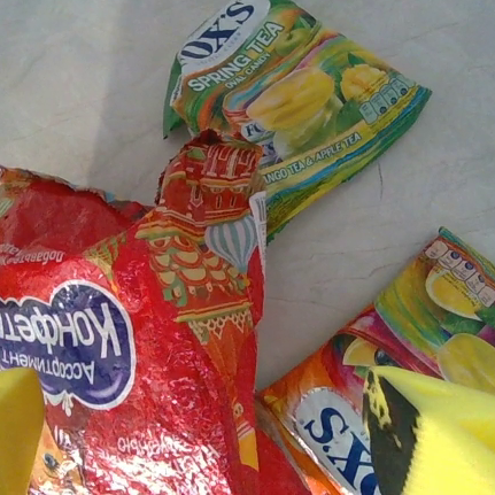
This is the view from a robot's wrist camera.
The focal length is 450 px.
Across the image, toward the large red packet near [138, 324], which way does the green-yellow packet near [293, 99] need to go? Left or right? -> left
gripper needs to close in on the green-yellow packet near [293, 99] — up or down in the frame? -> up
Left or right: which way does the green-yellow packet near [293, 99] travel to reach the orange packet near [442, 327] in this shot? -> right
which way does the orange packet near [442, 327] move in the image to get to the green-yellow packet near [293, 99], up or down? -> up
